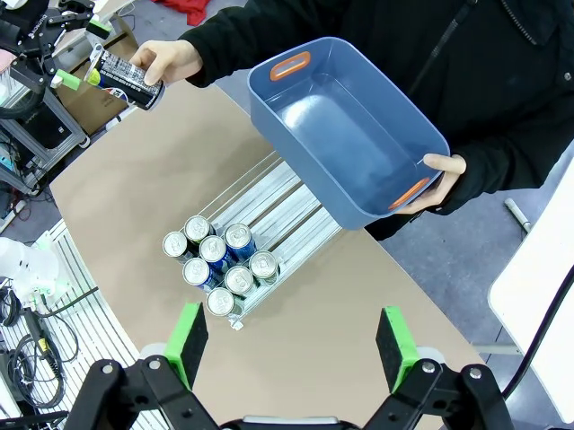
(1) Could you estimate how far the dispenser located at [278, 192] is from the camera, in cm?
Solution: 77.7 cm.
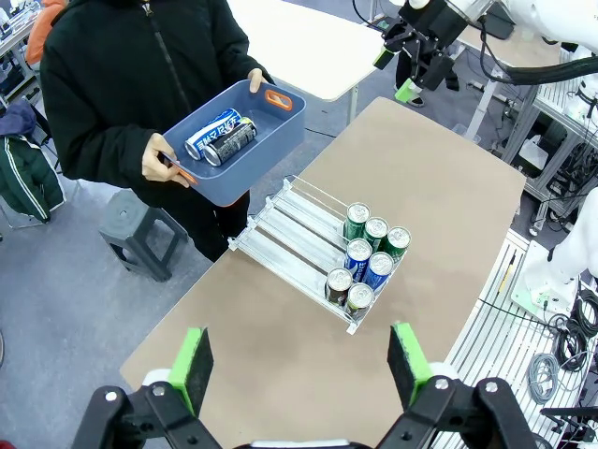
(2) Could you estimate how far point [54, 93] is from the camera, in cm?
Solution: 52.6 cm.
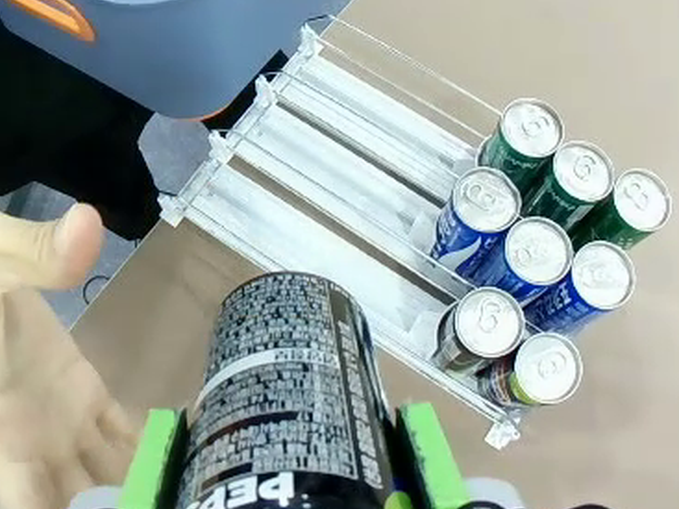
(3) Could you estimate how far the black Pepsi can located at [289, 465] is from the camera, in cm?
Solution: 12.1 cm.
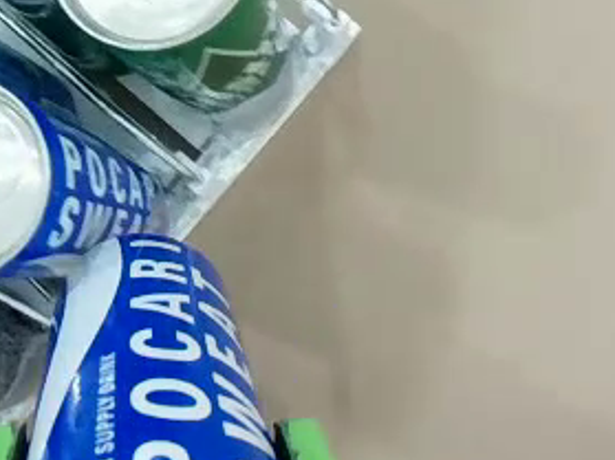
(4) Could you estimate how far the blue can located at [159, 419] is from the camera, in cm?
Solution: 12.9 cm.
